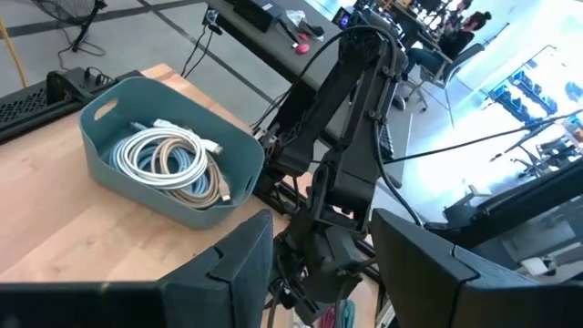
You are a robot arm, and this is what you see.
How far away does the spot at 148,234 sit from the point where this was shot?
48.1 cm
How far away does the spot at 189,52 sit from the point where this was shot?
234.0 cm
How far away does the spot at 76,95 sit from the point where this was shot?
53.8 cm
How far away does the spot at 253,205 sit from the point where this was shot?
63.3 cm
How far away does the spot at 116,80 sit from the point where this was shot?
61.6 cm
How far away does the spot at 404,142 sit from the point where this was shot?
105.9 cm
